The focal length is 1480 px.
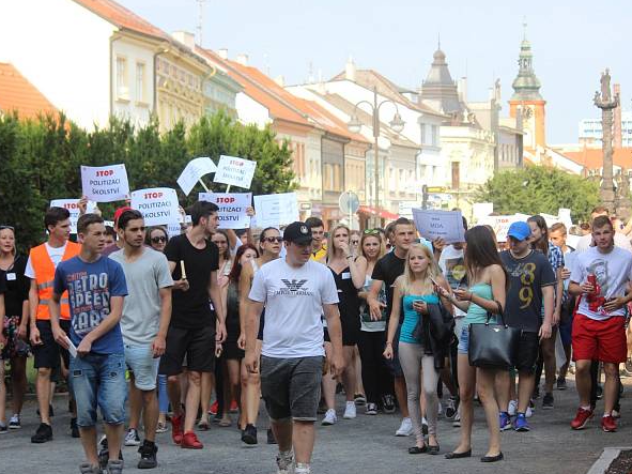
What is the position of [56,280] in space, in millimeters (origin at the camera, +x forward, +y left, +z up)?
(10060, 1763, -297)

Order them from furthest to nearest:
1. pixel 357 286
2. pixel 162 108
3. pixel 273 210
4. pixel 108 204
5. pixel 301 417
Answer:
pixel 162 108
pixel 108 204
pixel 273 210
pixel 357 286
pixel 301 417

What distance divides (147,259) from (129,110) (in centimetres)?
4603

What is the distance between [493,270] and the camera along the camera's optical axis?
11.3 m

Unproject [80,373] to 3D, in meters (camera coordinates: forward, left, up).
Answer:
(9.90, 1.57, -0.91)

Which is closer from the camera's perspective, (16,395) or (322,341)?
(322,341)

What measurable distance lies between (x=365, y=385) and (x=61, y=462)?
14.3 feet

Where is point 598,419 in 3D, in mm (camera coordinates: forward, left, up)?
(13632, -2602, -1685)

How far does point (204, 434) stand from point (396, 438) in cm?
170

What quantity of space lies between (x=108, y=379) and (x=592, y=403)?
516 centimetres

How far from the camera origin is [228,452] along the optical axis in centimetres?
1185

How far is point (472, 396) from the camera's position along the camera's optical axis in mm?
11384

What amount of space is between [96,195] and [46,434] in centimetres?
656

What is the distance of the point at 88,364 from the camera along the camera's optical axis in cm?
993

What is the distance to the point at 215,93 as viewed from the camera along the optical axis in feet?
238

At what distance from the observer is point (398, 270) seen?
1367 cm

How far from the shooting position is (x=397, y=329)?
12642 millimetres

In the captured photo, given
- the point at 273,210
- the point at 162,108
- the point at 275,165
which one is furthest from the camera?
the point at 162,108

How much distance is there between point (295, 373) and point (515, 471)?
180 centimetres

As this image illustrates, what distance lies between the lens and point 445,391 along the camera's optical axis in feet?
56.0

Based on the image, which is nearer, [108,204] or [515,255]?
[515,255]

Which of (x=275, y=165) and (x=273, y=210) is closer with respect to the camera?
(x=273, y=210)

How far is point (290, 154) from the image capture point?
51.5m
